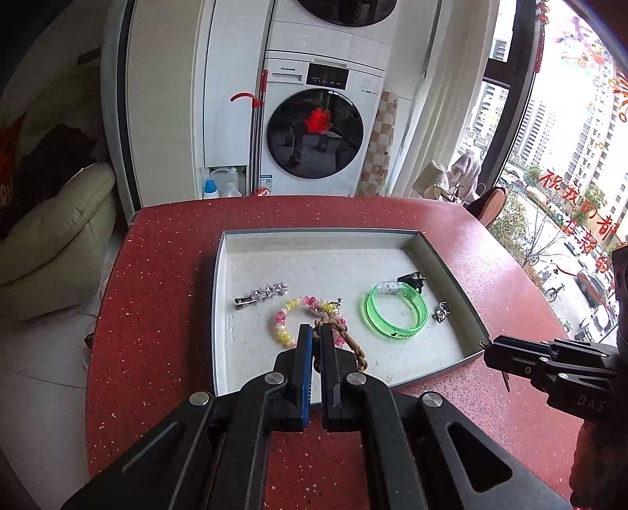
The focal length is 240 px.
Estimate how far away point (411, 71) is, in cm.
101.2
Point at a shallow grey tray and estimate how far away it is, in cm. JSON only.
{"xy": [447, 277], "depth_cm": 30.0}
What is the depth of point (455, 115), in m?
0.845
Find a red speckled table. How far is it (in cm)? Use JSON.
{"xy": [157, 314], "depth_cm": 22.6}
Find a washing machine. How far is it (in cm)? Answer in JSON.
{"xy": [318, 130], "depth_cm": 106.5}
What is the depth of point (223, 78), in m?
0.771
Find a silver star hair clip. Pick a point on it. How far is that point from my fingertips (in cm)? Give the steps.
Where the fingertips would meet: at (316, 331), depth ≈ 13.1 cm
Silver star hair clip: at (261, 294), depth ≈ 25.7 cm
Ahead = object depth − fingertip depth = 25.7 − 13.1 = 12.6 cm
Right of the fingertips ≈ -5.9 cm
Down from the fingertips ≈ -0.6 cm
Straight-line distance = √(ahead² + right² + down²) = √(12.6² + (-5.9)² + (-0.6)²) = 13.9 cm
